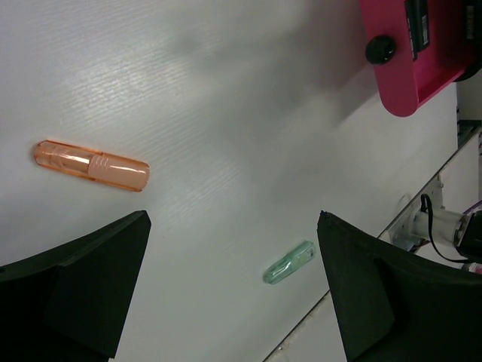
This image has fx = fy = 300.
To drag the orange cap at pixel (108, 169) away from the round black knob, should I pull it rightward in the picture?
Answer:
no
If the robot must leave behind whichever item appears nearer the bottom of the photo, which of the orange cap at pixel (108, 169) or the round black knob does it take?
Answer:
the round black knob
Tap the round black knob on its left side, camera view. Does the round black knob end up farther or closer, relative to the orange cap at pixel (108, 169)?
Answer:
farther
